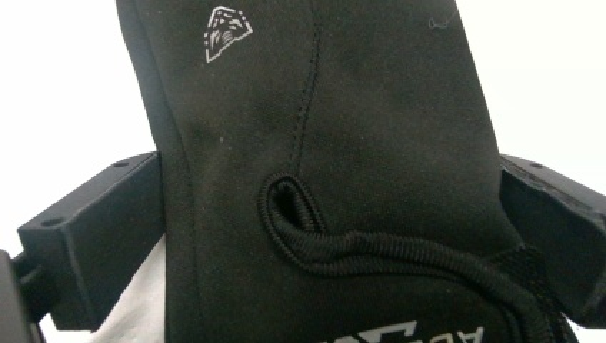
Query: What's the z-distance of pixel <42, 195> from the camera? Tell me briefly.
Result: Roughly 0.103 m from the viewpoint.
Query: Taking 0.2 m as the threshold, is pixel <257, 62> beyond it from the camera? Answer yes or no.
Result: no
Query: Tell me the distance from the viewpoint to pixel <92, 63>. Tell me briefly.
Result: It's roughly 0.118 m from the lens.
